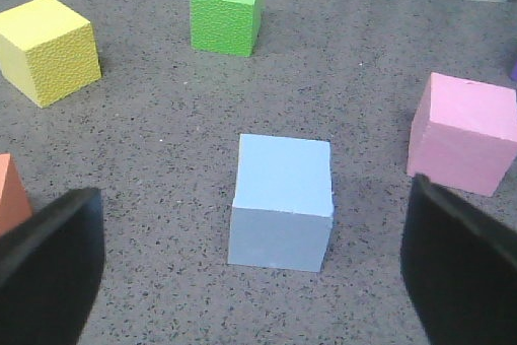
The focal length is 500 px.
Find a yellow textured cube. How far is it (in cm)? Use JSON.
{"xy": [44, 43], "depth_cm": 39.2}
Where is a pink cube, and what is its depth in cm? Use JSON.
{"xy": [467, 139], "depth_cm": 34.9}
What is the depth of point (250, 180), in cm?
29.8
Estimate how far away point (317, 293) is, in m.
0.312
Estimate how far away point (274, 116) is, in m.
0.431
